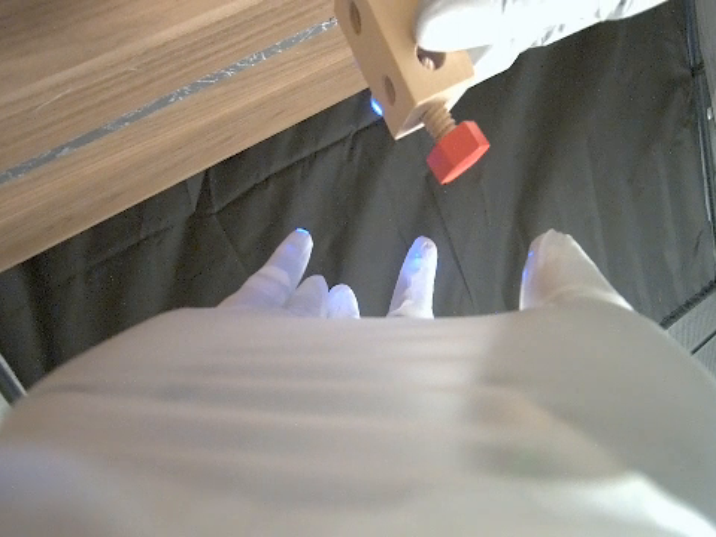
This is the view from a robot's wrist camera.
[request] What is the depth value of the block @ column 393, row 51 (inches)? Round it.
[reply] I'd estimate 5 inches.
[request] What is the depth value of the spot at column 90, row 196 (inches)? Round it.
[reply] I'd estimate 17 inches.
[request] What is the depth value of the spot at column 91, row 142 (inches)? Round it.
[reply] I'd estimate 13 inches.
